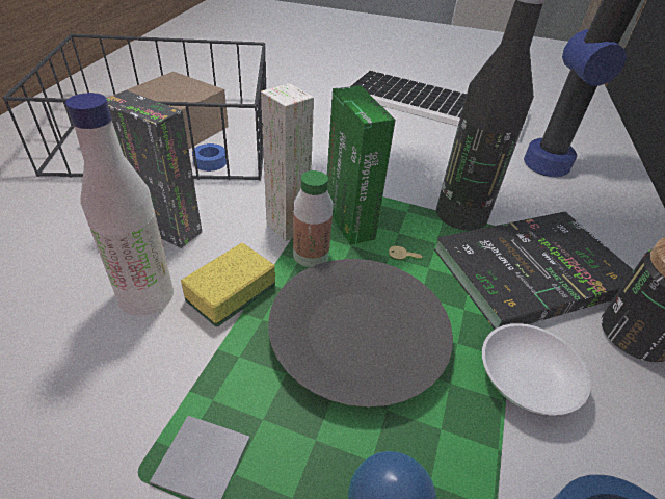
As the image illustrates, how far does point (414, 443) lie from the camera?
1.364ft

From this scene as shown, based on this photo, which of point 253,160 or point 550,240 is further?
point 253,160

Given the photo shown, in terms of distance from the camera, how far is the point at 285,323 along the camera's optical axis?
1.602 ft

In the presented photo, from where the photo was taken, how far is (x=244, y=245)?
0.545 m

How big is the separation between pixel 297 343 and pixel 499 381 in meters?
0.206

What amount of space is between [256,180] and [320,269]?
0.760ft

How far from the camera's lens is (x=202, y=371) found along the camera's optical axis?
45.7 cm

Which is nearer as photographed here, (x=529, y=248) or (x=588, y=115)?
(x=529, y=248)

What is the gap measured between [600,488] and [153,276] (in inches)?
17.16

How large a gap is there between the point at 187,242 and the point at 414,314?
297 mm

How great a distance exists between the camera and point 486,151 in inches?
22.24

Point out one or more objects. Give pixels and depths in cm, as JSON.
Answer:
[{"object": "box", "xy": [357, 161], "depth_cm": 52.8}, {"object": "bowl", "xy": [535, 369], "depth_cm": 47.8}, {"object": "plate", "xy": [361, 333], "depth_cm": 49.8}]

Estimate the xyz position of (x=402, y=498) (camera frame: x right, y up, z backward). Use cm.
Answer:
(4.8, -17.2, -31.9)

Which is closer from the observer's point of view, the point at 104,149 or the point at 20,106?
the point at 104,149

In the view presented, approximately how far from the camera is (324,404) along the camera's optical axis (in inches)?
17.25

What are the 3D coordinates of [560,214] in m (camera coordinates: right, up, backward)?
(0.322, 0.049, -0.654)

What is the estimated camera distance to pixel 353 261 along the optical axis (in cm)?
55.7

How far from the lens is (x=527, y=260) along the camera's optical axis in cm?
57.7
